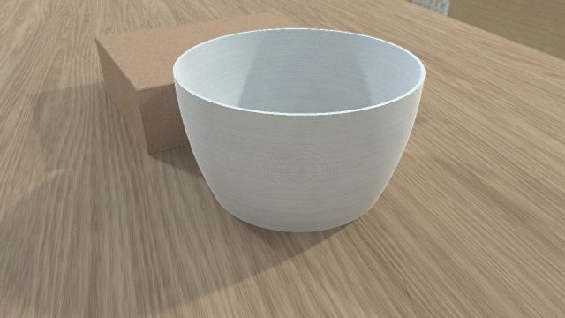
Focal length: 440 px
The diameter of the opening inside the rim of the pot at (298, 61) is 0.143 metres.
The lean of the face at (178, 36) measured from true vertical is 90 degrees.
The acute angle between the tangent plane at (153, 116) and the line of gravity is 0 degrees.
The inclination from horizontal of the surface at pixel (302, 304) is 0 degrees.
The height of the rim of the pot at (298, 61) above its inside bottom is 0.080 metres.
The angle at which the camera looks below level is 31 degrees.
